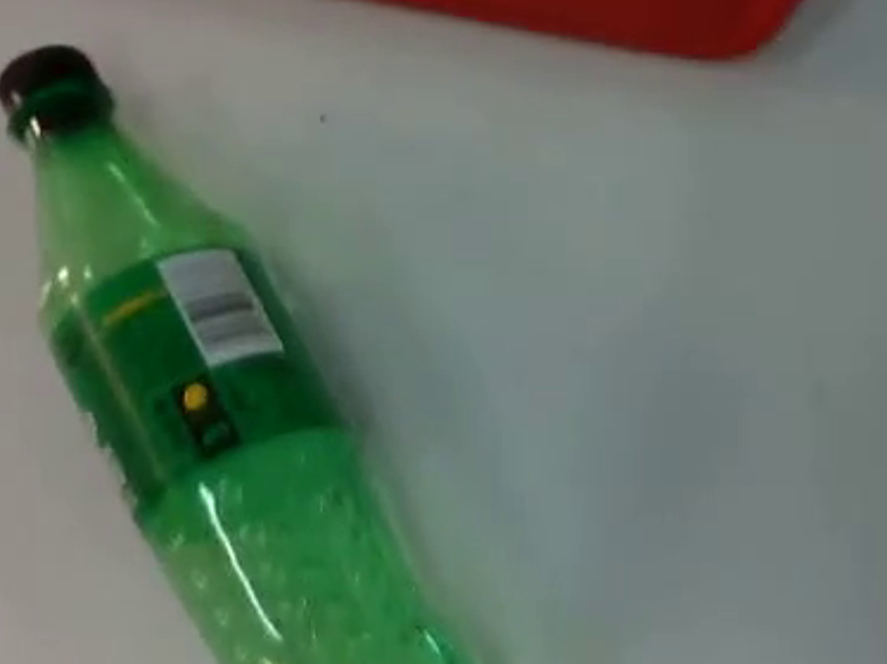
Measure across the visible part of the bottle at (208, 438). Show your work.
True size ~ 5.8 cm
Endpoints: (124, 481), (321, 382)
Size in pixels = sqrt((321 - 124)**2 + (481 - 382)**2) = 220 px
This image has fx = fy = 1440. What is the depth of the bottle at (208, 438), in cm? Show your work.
Depth = focal length * true size / size in pixels = 1440 * 5.8 / 220 = 38.0 cm
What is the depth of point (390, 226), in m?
0.454
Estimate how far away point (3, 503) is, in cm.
44.2
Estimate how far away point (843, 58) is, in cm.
45.6
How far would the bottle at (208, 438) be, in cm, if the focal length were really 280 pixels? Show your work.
Depth = focal length * true size / size in pixels = 280 * 5.8 / 220 = 7.4 cm
